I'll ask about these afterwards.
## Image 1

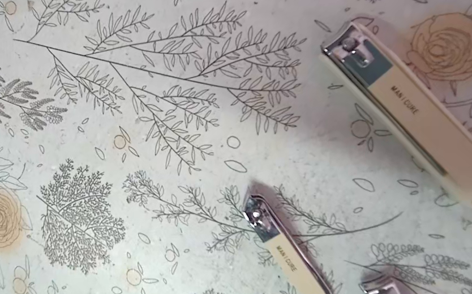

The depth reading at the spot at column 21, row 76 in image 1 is 212 mm.
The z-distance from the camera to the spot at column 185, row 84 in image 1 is 202 mm.
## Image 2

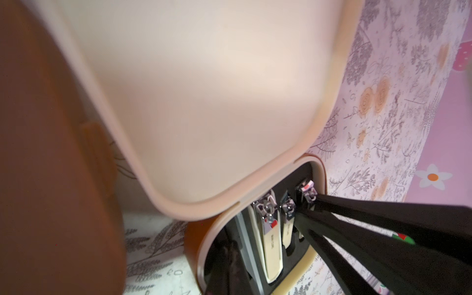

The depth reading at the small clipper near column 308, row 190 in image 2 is 126 mm.
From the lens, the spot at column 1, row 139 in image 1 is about 216 mm away.
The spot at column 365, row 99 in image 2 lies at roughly 166 mm from the camera.
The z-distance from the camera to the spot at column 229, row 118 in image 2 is 70 mm.
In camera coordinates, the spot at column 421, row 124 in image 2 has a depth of 304 mm.
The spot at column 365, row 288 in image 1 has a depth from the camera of 194 mm.
